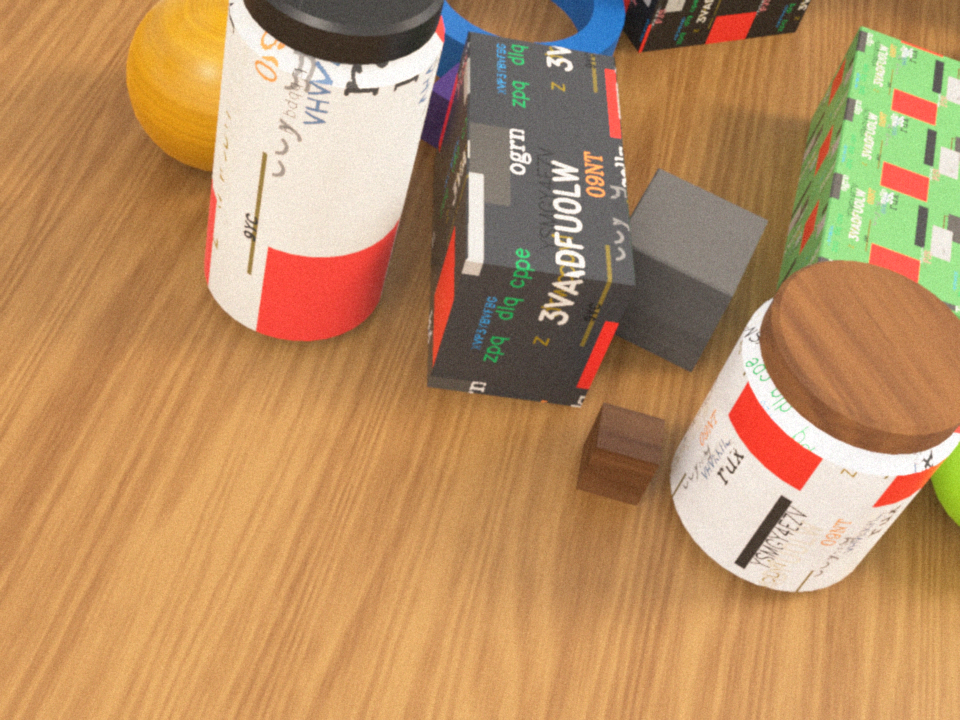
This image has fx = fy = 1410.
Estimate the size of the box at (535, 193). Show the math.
Real size ≈ 14.1 cm
Edges: (529, 400), (540, 44)
Size in the image = √((540 − 529)² + (400 − 44)²) = 356 px
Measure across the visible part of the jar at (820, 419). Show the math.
Real size ≈ 11.9 cm
Edges: (709, 555), (928, 290)
Size in the image = √((928 − 709)² + (555 − 290)²) = 344 px
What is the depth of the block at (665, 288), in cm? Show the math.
Real size ≈ 6.7 cm
Edges: (638, 345), (711, 193)
Size in the image = √((711 − 638)² + (345 − 193)²) = 169 px
Depth = focal length × real size ÷ size in the image = 1410 × 6.7 ÷ 169 = 55.9 cm
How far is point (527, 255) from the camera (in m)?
0.484
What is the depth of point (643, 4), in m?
0.675
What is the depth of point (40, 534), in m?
0.460
